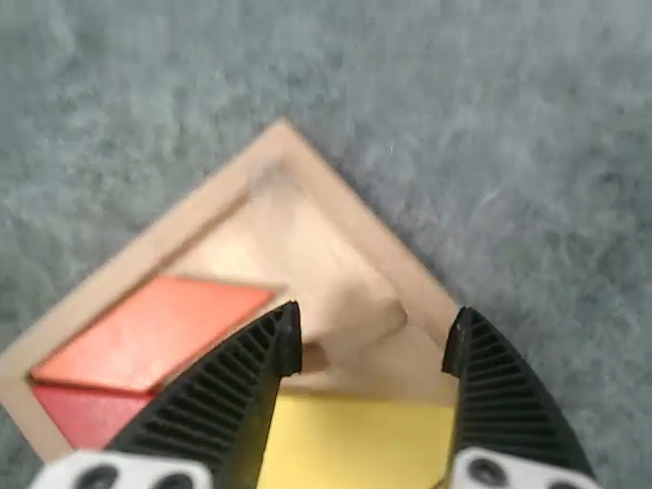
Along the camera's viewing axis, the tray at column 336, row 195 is 15.8 centimetres out.
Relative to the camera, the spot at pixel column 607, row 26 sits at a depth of 16.7 centimetres.
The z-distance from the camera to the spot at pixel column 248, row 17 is 17.8 centimetres.
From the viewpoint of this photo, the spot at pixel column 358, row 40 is 17.5 centimetres away.
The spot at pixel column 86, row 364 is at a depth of 15.7 centimetres.
